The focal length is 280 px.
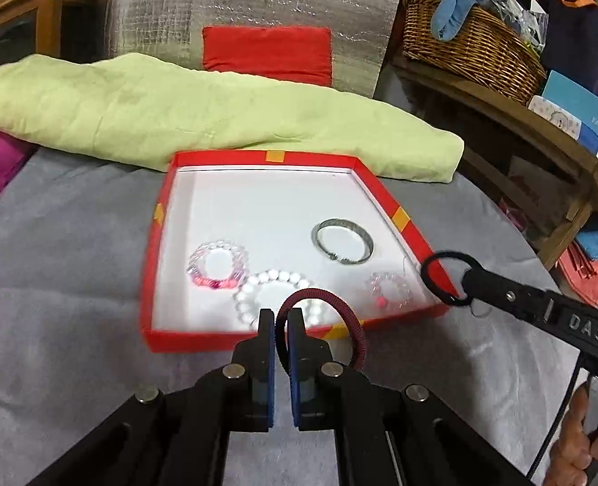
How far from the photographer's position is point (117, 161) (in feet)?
1.015

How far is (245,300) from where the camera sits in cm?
20.8

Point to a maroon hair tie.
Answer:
(355, 329)

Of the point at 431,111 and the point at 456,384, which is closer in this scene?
the point at 456,384

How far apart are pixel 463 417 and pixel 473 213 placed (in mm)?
402

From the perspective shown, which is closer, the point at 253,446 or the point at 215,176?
the point at 253,446

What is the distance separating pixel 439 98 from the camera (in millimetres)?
903

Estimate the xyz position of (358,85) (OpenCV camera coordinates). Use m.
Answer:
(0.229, -0.571, 0.876)

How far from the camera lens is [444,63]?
553mm

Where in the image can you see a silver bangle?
[342,239]

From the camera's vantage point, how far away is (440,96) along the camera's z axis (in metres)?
0.897

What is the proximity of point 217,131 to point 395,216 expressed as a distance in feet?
0.832

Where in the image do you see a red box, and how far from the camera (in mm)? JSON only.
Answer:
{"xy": [204, 340], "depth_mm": 162}

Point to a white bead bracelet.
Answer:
[251,291]

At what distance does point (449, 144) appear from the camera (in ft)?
1.503

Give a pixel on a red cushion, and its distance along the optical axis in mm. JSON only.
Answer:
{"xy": [267, 53], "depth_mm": 695}

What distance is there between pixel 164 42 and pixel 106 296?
2.920 ft

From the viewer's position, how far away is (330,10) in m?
0.680

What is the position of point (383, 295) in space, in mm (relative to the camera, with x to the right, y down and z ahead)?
(79, 48, 245)

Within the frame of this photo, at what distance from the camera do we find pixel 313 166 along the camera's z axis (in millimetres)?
396

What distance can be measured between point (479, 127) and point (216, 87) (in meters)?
0.924

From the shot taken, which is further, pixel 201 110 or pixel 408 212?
pixel 408 212

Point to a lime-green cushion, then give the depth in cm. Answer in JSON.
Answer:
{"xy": [185, 116], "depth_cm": 31.7}
